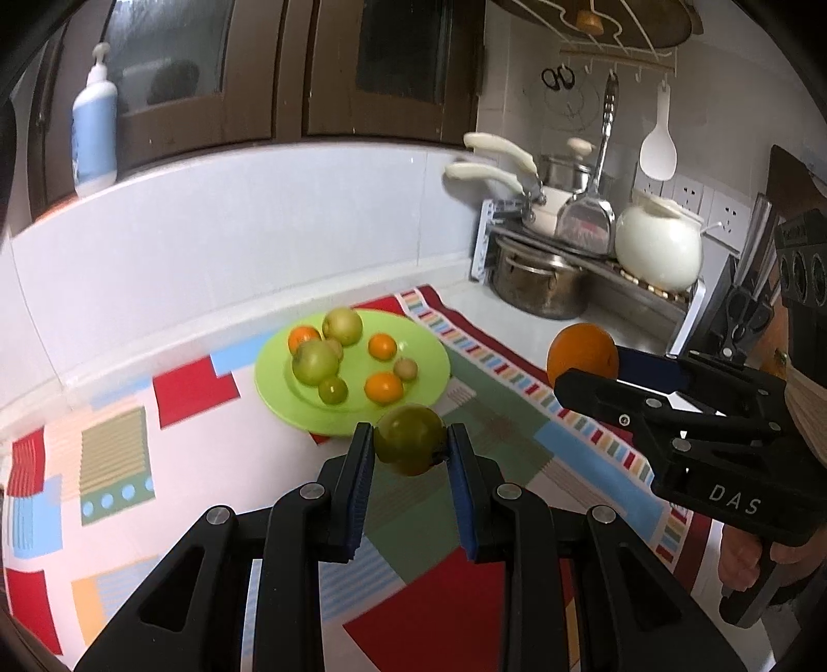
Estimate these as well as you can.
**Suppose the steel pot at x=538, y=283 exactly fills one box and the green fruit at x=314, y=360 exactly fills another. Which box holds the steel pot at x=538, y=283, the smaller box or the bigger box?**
the bigger box

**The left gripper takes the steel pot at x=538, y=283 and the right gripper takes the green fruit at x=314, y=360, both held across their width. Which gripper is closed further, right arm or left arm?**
right arm

